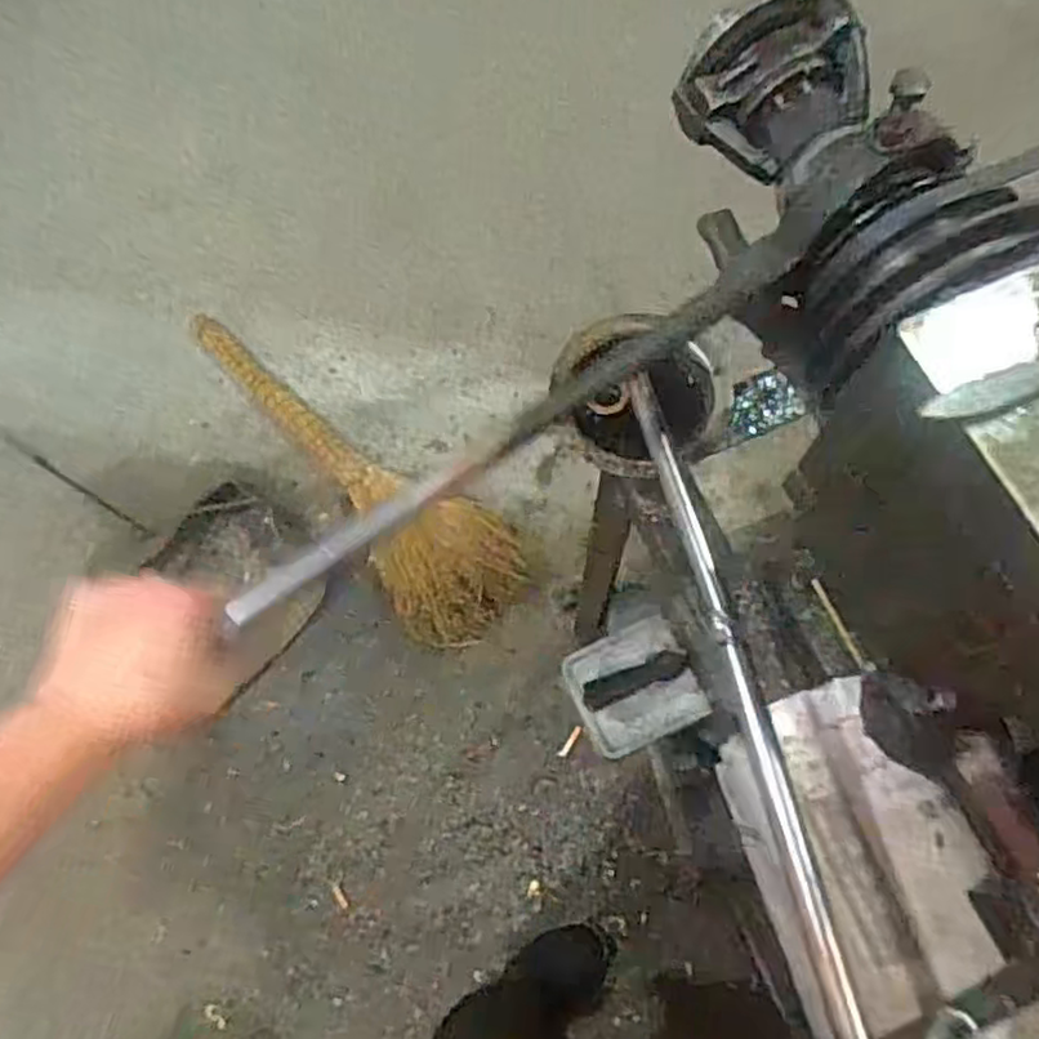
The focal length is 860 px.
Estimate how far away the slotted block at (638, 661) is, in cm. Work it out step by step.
Endpoints: (584, 729), (695, 674)
Real size ≈ 9.8 cm
Apparent size = √((695 - 584)² + (729 - 674)²) = 124 px
Distance from the camera = focal length · real size / apparent size = 860 · 9.8 / 124 = 68.0 cm
